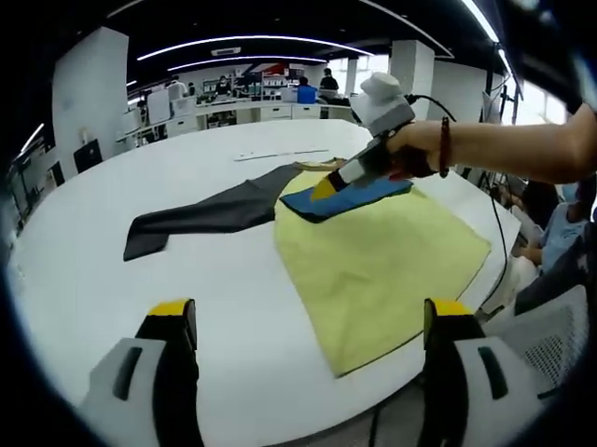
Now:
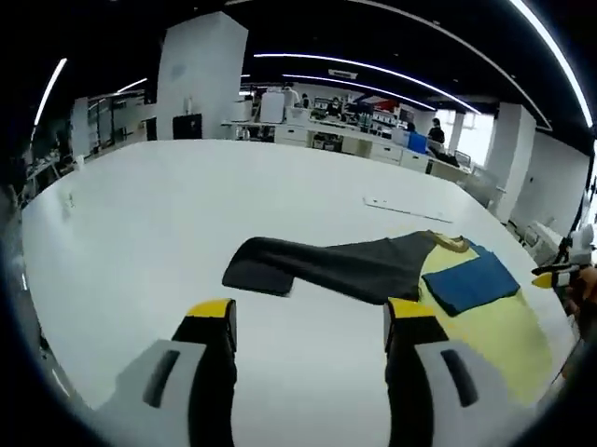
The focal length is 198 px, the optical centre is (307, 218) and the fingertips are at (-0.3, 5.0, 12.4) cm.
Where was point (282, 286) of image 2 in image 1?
[159, 244]
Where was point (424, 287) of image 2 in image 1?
[282, 206]
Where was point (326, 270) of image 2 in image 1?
[191, 220]
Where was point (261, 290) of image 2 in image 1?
[147, 252]
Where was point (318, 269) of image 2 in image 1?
[184, 222]
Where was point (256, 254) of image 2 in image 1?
[140, 229]
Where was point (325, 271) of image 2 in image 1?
[189, 221]
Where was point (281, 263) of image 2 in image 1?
[156, 228]
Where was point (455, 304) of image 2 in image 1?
[316, 212]
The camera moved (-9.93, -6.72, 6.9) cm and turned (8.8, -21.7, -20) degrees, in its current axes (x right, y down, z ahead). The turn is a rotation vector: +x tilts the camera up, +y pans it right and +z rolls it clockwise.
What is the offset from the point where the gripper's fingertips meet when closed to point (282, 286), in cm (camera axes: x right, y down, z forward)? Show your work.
Same point in image 1: (159, 244)
Lens distortion: too large to triangulate
Depth by eye ~ 23.6 cm
Right of the camera ~ -3.2 cm
Down from the camera ~ 8.5 cm
From the fingertips = (right, down, depth) - fingertips = (-3.2, 8.5, 23.6) - (-0.3, 5.0, 12.4) = (-2.9, 3.5, 11.2) cm
Would the fingertips close on that exact spot? no
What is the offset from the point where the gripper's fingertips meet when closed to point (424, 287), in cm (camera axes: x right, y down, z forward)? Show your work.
Same point in image 1: (282, 206)
Lens distortion: too large to triangulate
Depth by eye ~ 24.7 cm
Right of the camera ~ 17.8 cm
Down from the camera ~ 10.5 cm
From the fingertips = (right, down, depth) - fingertips = (17.8, 10.5, 24.7) - (-0.3, 5.0, 12.4) = (18.1, 5.5, 12.3) cm
Would the fingertips close on that exact spot? no
